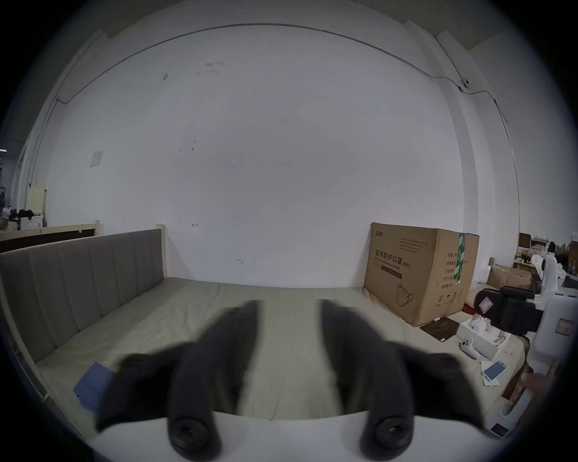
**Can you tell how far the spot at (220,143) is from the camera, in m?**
1.034 metres, roughly.

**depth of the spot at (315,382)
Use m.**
The camera is 0.373 metres from the spot at (315,382).

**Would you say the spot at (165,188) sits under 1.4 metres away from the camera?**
yes

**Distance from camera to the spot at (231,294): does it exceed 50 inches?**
no

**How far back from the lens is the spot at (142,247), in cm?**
Its depth is about 76.7 centimetres.

